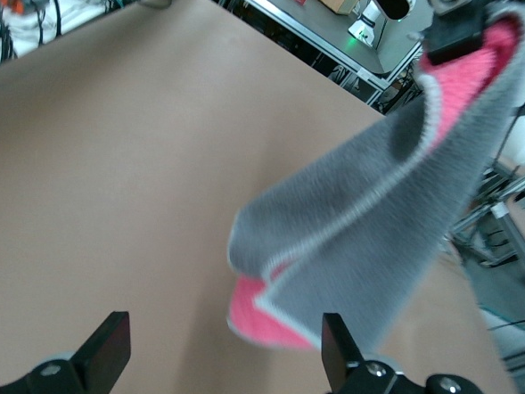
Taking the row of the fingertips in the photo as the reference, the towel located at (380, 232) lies above it.
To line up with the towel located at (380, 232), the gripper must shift right.
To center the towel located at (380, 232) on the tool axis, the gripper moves 0.088 m right and 0.034 m up.
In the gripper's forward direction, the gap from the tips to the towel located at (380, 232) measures 0.043 m.
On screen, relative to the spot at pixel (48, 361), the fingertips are higher.
